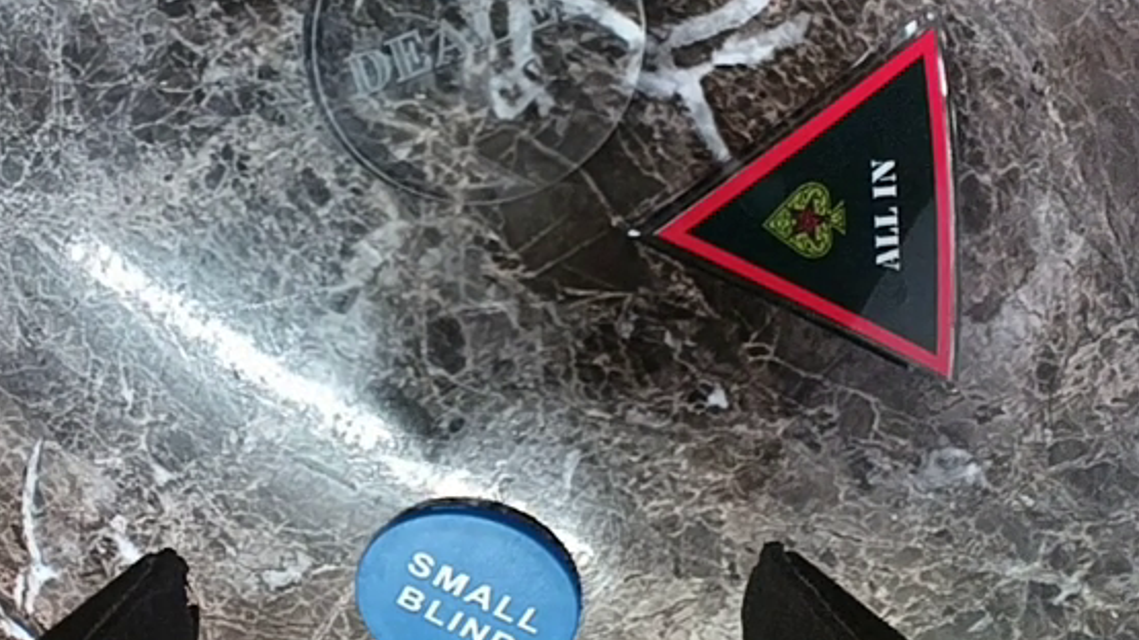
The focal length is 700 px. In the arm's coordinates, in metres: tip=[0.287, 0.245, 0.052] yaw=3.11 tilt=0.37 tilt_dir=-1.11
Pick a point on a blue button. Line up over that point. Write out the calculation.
Blue button: at (470, 591)
Going straight down, the gripper lands at: (508, 483)
Gap right in the picture ≈ -0.007 m
Gap up in the picture ≈ -0.025 m
Picture right, in the arm's axes = (cos(yaw), sin(yaw)) = (cos(3.11), sin(3.11)) = (-1.000, 0.032)
Picture up, in the arm's axes = (-sin(yaw), cos(yaw)) = (-0.032, -1.000)
Move = gap right × picture right + gap up × picture up = -0.007 × (-1.000, 0.032) + (-0.025) × (-0.032, -1.000) = (0.008, 0.025) m
New position = tip + move = (0.287, 0.245) + (0.008, 0.025) = (0.295, 0.270) m
Length of the move = √(0.008² + 0.025²) = 0.026 m
Lined up already (within 0.02 m)? 0.026 ≥ 0.02, so no
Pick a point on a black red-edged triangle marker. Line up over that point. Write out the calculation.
Black red-edged triangle marker: at (836, 222)
Going straight down, the gripper lands at: (508, 483)
Gap right in the picture ≈ 0.056 m
Gap up in the picture ≈ 0.053 m
Picture right, in the arm's axes = (cos(yaw), sin(yaw)) = (cos(3.11), sin(3.11)) = (-1.000, 0.032)
Picture up, in the arm's axes = (-sin(yaw), cos(yaw)) = (-0.032, -1.000)
Move = gap right × picture right + gap up × picture up = 0.056 × (-1.000, 0.032) + 0.053 × (-0.032, -1.000) = (-0.058, -0.051) m
New position = tip + move = (0.287, 0.245) + (-0.058, -0.051) = (0.229, 0.194) m
Length of the move = √((-0.058)² + (-0.051)²) = 0.077 m
Lined up already (within 0.02 m)? 0.077 ≥ 0.02, so no
